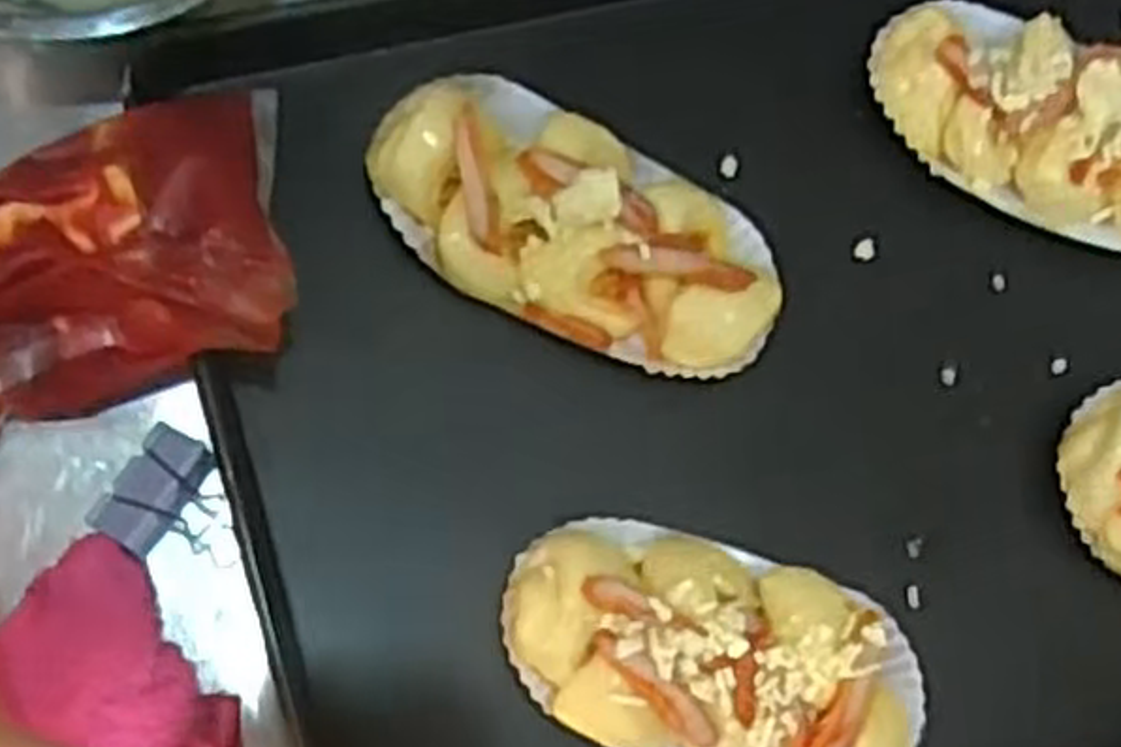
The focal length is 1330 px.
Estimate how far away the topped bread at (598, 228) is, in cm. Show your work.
Endpoints: (375, 131), (774, 331)
Physical size ≈ 18.2 cm
Apparent size = √((774 − 375)² + (331 − 131)²) = 446 px
Depth = focal length × physical size ÷ apparent size = 1330 × 18.2 ÷ 446 = 54.3 cm
